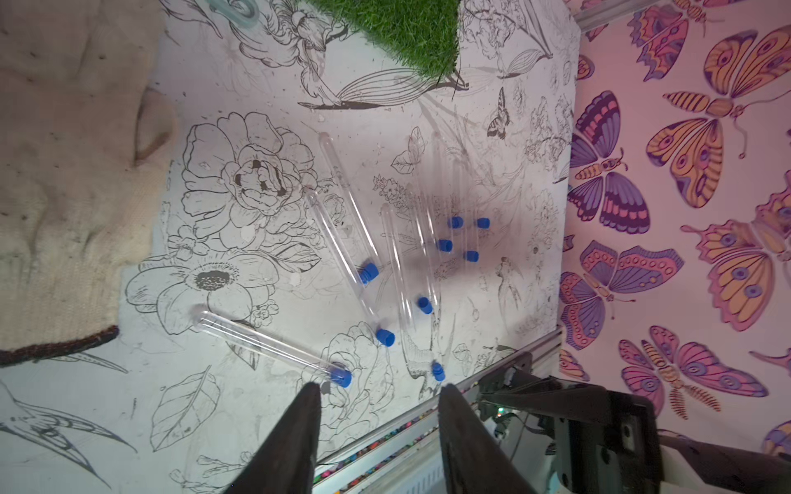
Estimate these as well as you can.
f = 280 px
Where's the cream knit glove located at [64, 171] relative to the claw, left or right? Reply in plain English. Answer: The answer is left.
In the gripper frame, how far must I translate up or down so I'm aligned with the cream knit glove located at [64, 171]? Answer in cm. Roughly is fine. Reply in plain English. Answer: Offset is 5 centimeters up.
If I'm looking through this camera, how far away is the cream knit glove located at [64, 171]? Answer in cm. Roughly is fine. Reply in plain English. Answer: The cream knit glove located at [64, 171] sits about 15 centimeters away.
